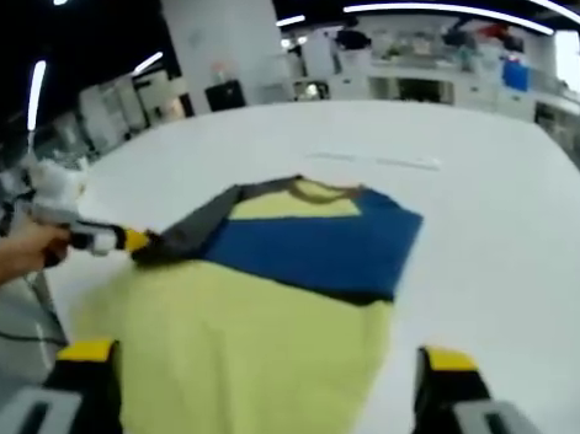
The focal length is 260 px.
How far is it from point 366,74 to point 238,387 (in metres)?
2.50

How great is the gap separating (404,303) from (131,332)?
0.30 meters

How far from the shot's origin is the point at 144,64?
390.3 cm

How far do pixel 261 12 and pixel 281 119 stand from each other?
304.2 centimetres

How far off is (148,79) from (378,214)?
18.103ft

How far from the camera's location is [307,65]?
7.433ft

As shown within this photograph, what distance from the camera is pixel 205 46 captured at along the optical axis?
2623 mm

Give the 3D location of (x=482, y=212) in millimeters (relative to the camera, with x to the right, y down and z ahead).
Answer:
(278, -9, 298)

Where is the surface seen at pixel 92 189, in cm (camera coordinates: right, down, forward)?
(-75.3, -11.2, 78.5)

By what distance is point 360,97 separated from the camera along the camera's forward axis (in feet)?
7.24

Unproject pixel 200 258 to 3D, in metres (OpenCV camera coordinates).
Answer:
(-0.118, 0.056, 0.325)

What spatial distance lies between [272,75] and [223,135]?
221.4 centimetres

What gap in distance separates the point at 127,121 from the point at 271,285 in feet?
18.27

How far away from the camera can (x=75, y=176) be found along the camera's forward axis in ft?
0.79

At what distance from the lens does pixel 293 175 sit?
0.50m

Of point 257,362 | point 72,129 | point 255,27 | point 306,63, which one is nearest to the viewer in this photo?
point 257,362

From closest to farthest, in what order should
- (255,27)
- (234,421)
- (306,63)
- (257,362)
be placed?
1. (234,421)
2. (257,362)
3. (306,63)
4. (255,27)

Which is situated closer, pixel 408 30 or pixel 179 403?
pixel 179 403

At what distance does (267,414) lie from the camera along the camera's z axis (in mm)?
158

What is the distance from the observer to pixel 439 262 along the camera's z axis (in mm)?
247

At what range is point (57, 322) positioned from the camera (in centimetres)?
26.5

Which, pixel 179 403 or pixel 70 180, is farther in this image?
pixel 70 180

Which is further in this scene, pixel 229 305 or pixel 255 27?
pixel 255 27
